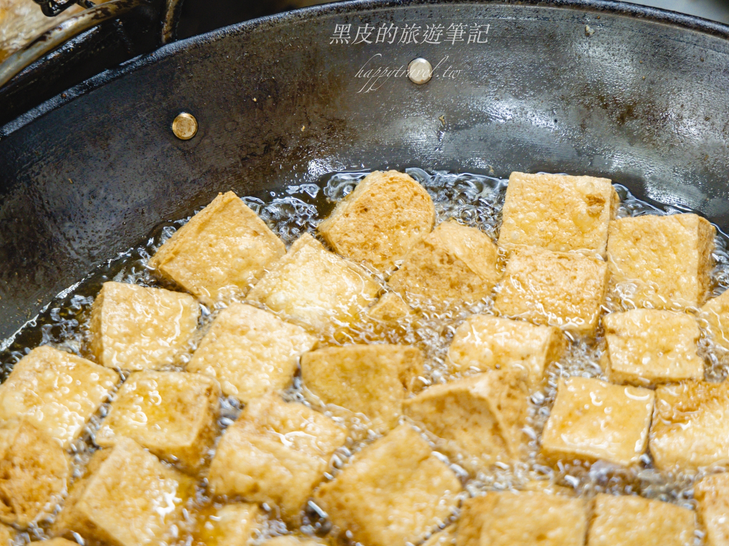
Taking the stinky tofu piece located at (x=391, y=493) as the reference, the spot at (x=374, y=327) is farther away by 70 mm.
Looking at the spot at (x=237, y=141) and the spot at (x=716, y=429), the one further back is the spot at (x=237, y=141).
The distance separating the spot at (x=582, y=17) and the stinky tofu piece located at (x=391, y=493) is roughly 261 mm.
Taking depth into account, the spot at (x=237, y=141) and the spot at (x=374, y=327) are 128 mm apart.
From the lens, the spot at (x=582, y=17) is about 466 mm away.
